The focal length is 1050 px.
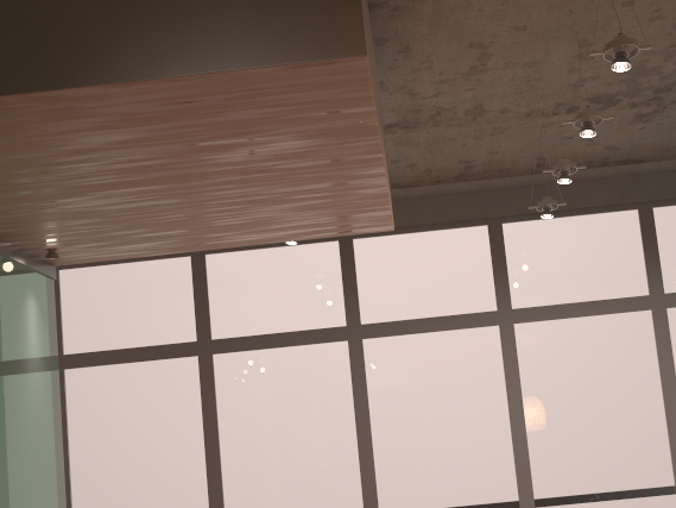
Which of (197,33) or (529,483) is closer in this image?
(197,33)

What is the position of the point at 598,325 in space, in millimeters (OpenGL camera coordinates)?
(1736, -476, -6918)

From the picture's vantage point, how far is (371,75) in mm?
3061

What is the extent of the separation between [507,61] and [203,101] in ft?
7.96

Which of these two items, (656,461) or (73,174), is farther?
(656,461)

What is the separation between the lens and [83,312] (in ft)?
23.7

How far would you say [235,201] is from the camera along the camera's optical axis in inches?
161

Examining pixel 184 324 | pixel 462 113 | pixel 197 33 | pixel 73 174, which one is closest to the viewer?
pixel 197 33

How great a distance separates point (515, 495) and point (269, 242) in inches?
114

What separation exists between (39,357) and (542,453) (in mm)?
3522

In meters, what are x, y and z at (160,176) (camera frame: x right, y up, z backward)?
(-0.61, 0.26, -3.66)

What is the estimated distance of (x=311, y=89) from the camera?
2.96 m

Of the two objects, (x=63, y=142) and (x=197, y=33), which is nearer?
(x=197, y=33)

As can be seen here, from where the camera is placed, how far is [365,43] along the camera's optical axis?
2.75 m

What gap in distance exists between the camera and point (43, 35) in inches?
112

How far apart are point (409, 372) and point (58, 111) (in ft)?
14.3

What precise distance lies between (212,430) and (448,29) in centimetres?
349

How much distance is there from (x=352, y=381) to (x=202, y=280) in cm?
124

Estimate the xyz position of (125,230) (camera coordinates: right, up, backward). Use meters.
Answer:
(-0.88, 0.10, -4.38)

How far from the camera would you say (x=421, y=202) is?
713 cm

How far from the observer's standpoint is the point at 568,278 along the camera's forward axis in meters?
6.99

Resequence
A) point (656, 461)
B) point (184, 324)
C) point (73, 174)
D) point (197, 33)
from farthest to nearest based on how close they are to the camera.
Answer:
1. point (184, 324)
2. point (656, 461)
3. point (73, 174)
4. point (197, 33)

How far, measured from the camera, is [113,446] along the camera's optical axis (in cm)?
705
